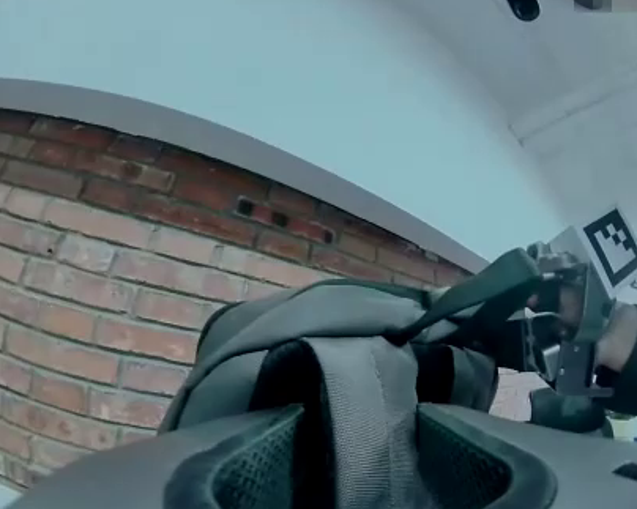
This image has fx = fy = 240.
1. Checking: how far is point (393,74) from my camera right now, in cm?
Roughly 69.9 centimetres.
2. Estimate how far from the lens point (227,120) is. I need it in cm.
Depth: 38.8 centimetres.
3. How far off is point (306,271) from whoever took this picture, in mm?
Around 518 millimetres.
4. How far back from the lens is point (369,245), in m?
Estimated at 0.615 metres.
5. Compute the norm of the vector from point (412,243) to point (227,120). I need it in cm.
Straight line: 56.5 centimetres.
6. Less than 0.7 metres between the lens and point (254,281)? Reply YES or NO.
YES
